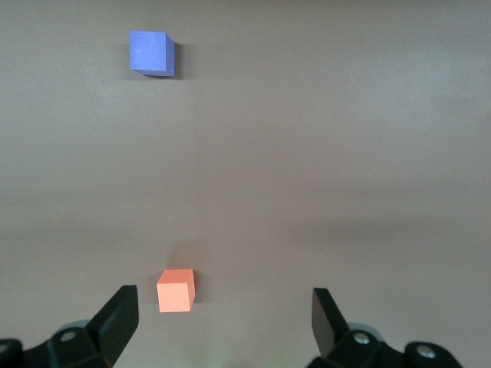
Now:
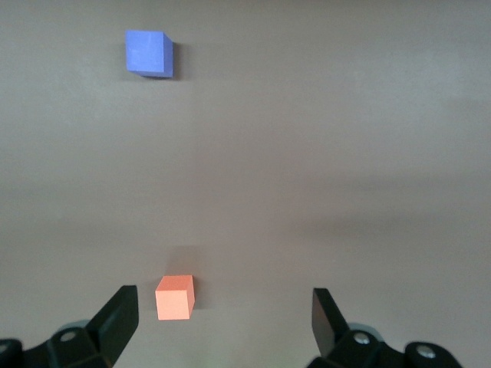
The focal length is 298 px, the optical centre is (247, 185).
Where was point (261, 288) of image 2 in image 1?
[260, 282]
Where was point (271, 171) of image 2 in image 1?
[270, 167]
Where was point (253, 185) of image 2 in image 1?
[252, 180]
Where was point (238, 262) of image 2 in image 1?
[238, 256]
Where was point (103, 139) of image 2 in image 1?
[106, 136]
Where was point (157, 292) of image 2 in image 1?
[159, 285]
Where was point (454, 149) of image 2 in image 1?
[446, 145]
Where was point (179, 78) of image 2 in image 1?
[180, 77]
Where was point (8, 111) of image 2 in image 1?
[15, 109]
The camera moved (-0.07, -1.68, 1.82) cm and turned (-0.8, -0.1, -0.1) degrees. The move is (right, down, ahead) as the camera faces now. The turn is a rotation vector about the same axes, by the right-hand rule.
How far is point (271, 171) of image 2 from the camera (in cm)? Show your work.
Same point in image 1: (270, 167)
Lens distortion: small
Without the rotation = (270, 167) rotated by (0.8, 0.1, 0.1) degrees = (271, 163)
Disparity in y = 163 - 171 = -8 px, too small to triangulate
Depth by eye ≈ 56.8 cm
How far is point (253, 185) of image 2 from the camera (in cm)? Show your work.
Same point in image 1: (252, 180)
Lens distortion: small
Without the rotation = (252, 180) rotated by (0.8, 0.1, 0.1) degrees = (253, 176)
Disparity in y = 176 - 185 = -9 px, too small to triangulate
Depth by eye ≈ 57.3 cm
